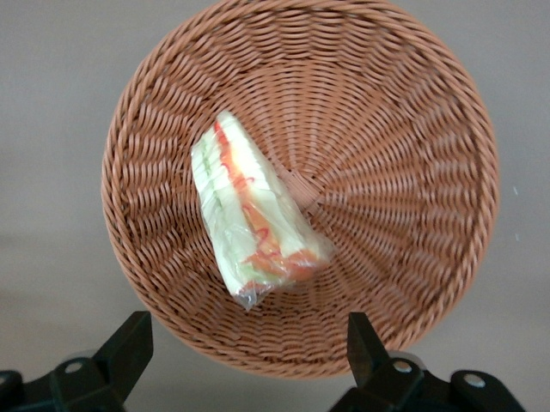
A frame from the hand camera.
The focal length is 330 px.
**Question:** Say the depth of the surface at <272, 18>. [centimeters] Digits only.
**Answer:** 23.4

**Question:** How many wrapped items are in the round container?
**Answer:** There is one wrapped item in it.

**Question:** I need to know: is the sandwich near <250, 219> over 40 cm from the camera? Write 1 for yes and 0 for no.
**Answer:** 0

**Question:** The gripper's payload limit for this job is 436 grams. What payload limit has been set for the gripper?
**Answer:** The gripper's payload limit is 436 grams.

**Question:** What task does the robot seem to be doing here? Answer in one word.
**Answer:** Picking

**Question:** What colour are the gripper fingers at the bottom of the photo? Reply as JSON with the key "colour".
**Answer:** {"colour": "black"}

**Question:** Compute the depth of the surface at <445, 345> in camera coordinates. [centimeters] Digits only.
**Answer:** 32.4

